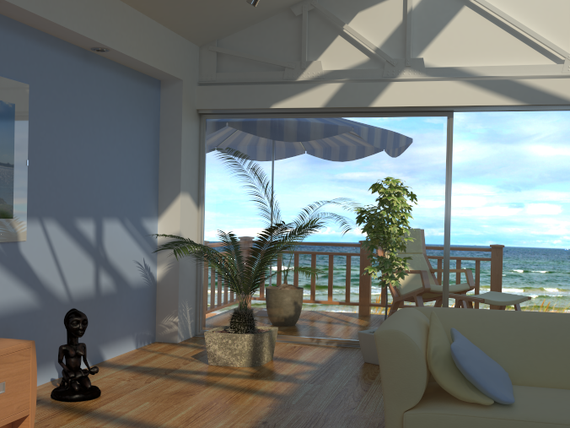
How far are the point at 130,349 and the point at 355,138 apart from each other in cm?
252

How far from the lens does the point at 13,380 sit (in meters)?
3.54

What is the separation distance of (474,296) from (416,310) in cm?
289

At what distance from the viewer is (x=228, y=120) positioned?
21.7ft

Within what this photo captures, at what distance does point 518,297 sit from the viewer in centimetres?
658

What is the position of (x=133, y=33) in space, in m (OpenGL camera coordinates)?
(-1.08, 1.29, -5.39)

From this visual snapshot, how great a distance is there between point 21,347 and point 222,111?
3386 mm

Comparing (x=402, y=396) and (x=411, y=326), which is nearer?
(x=402, y=396)

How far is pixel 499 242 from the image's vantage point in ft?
40.3

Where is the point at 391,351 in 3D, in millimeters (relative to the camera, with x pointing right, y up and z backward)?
(441, -568, -3077)

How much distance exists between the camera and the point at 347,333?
6324mm

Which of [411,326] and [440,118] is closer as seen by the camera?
[411,326]

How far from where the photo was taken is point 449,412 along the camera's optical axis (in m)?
3.00

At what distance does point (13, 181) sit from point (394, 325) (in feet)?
8.09

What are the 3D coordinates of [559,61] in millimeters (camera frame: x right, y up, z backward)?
(2156, 1198, -5866)

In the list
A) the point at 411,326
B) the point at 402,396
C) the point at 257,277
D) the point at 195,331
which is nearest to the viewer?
the point at 402,396

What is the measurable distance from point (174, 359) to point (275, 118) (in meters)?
2.24

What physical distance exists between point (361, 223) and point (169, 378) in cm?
187

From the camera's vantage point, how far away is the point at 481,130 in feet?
40.5

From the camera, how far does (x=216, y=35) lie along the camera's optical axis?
645cm

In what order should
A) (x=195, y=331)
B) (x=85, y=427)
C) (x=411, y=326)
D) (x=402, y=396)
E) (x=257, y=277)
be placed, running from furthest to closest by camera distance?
1. (x=195, y=331)
2. (x=257, y=277)
3. (x=85, y=427)
4. (x=411, y=326)
5. (x=402, y=396)

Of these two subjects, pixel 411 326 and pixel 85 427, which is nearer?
pixel 411 326

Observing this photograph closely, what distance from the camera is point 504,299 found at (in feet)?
21.5
